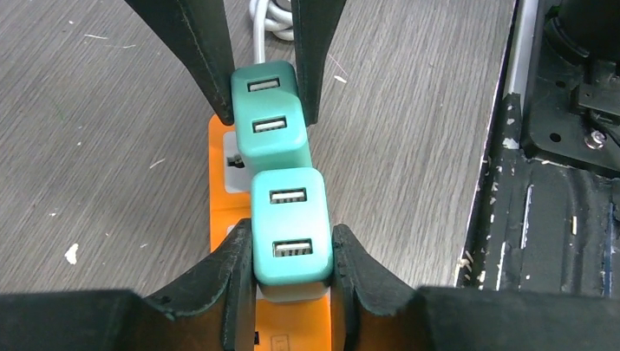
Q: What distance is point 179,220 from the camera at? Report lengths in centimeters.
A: 20.0
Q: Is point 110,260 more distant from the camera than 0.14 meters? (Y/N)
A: Y
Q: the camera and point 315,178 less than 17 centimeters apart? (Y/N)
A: Y
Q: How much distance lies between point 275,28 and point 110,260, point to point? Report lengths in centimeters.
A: 17.8
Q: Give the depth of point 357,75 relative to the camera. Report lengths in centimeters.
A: 24.6
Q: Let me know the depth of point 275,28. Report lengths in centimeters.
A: 25.6
